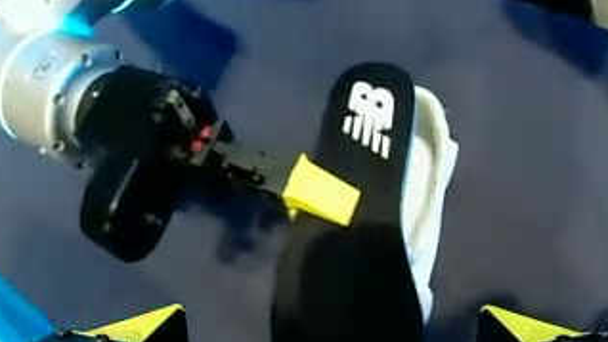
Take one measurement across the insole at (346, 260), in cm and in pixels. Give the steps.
Physical size ≈ 7.1 cm
Opposite edges: (280, 260), (408, 260)
Apparent size = 408 - 280 = 128 px
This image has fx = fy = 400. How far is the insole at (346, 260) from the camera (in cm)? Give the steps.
Distance from the camera = focal length · physical size / apparent size = 400 · 7.1 / 128 = 22.2 cm
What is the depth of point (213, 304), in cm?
43.5
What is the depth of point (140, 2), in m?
0.317
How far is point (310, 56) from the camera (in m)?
0.516
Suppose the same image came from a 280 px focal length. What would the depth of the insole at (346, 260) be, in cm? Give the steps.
Distance from the camera = focal length · physical size / apparent size = 280 · 7.1 / 128 = 15.5 cm
